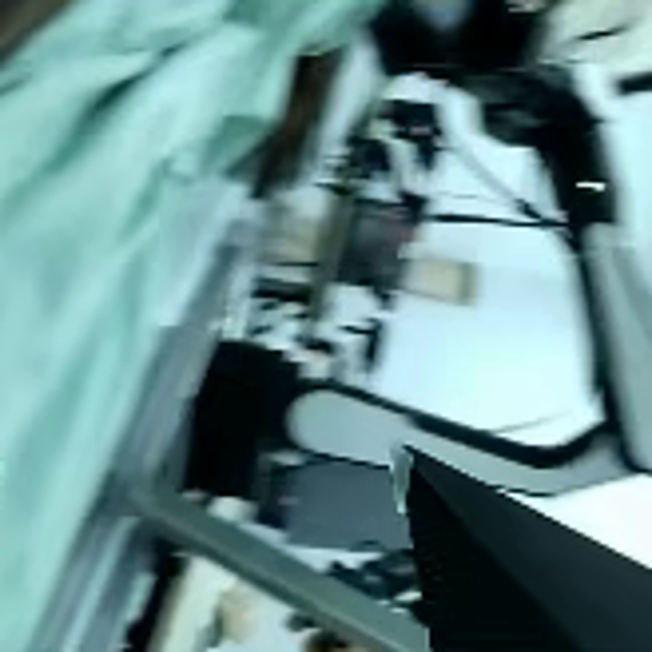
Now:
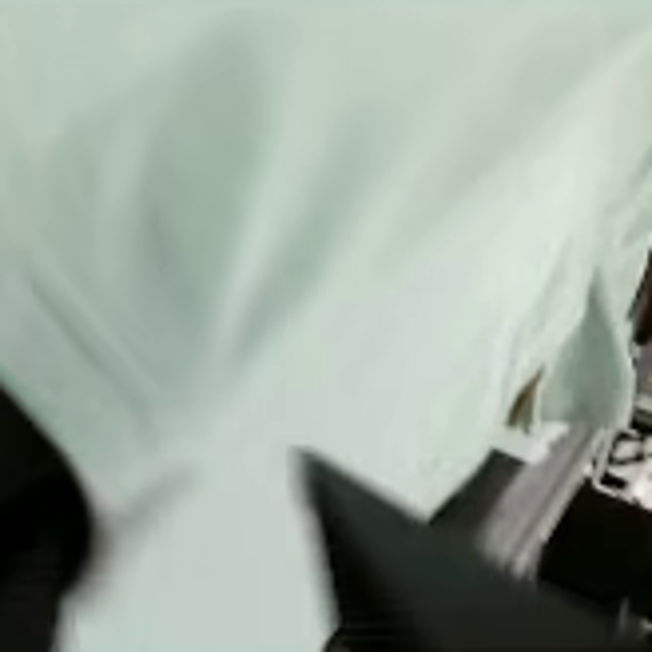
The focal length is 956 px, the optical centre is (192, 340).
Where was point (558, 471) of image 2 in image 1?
[194, 327]
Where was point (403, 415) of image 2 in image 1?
out of view
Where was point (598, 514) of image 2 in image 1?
[236, 361]
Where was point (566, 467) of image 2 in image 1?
[201, 322]
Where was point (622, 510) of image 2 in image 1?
[256, 353]
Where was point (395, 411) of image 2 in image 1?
out of view
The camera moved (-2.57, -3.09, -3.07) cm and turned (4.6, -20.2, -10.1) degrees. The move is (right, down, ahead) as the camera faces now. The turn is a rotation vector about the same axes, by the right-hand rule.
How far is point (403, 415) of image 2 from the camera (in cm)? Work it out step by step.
Match in image 1: out of view, so can't triangulate
Depth by eye ≈ 36.5 cm
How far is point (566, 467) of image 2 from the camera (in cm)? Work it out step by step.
Match in image 1: (201, 322)
Lens distortion: small
With the camera's turn undone = (201, 322) rotated by (-4.6, 20.2, 10.1) degrees = (549, 434)
Shift in y = 434 - 467 = -33 px
Pixels from centre = 434 - 340 = 94 px
Depth = (focal length · move down - pixels from centre · move ahead) / shift = (956 · (-3.09) - 94 · (-3.07)) / (-33) = (-2954.04 - (-288.58)) / (-33) = -2665.46 / (-33) = 80.8 cm
